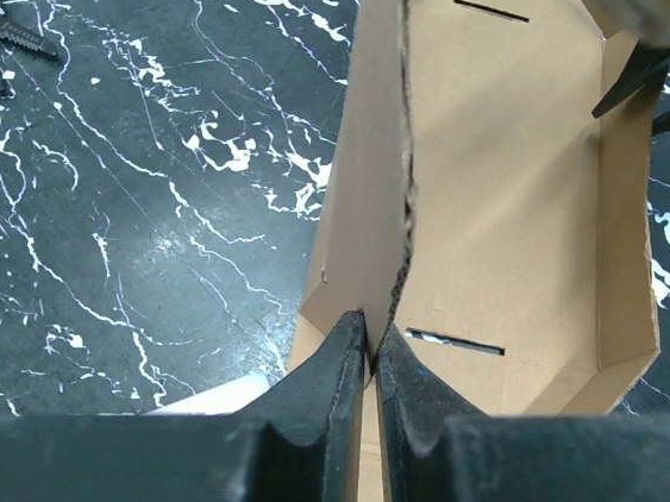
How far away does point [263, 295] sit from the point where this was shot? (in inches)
~11.5 inches

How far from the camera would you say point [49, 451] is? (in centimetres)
~3.3 centimetres

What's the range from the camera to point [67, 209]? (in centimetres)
~30.1 centimetres

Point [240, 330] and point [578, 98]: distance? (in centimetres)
~28.5 centimetres

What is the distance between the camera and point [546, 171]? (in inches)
~13.2 inches

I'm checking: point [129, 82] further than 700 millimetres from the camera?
nope

